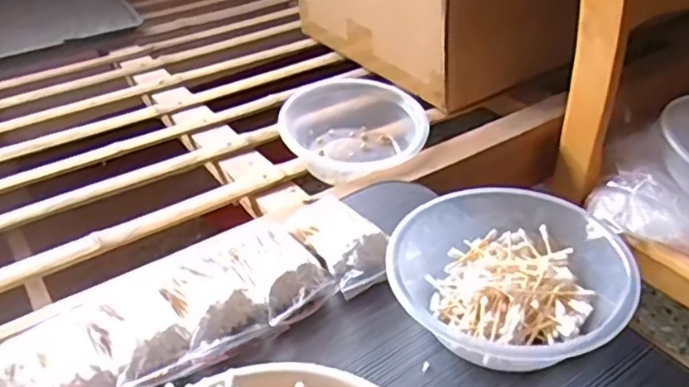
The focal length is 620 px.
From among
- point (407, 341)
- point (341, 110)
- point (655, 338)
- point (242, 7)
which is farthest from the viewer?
point (242, 7)

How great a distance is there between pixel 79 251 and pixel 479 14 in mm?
534

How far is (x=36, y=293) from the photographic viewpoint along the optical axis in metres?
0.930

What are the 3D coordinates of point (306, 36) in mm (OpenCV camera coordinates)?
(-64, -267, 1058)

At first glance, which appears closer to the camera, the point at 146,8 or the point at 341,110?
the point at 341,110

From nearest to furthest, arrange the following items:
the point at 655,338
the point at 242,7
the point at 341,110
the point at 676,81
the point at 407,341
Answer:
the point at 407,341, the point at 341,110, the point at 676,81, the point at 655,338, the point at 242,7

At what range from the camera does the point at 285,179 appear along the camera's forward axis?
0.719 meters

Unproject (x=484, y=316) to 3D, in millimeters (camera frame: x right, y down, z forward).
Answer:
(102, 89, 452)

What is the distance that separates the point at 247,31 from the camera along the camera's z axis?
1.068 meters

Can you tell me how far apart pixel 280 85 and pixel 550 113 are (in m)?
0.391

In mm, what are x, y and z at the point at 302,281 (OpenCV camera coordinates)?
(-33, 69, 485)

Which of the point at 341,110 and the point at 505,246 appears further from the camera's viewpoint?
the point at 341,110

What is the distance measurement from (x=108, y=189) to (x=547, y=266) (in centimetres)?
49.5

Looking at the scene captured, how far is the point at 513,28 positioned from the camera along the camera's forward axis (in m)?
0.795

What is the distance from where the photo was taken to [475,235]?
52.0cm

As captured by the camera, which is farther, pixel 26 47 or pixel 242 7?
pixel 242 7

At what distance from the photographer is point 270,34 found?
42.04 inches

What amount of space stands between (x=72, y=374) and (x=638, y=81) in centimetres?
87.4

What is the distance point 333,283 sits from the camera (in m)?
0.498

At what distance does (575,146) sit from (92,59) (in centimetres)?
76.1

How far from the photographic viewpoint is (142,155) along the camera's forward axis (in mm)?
820

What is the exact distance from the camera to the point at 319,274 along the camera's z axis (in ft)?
1.618

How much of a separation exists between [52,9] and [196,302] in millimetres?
866
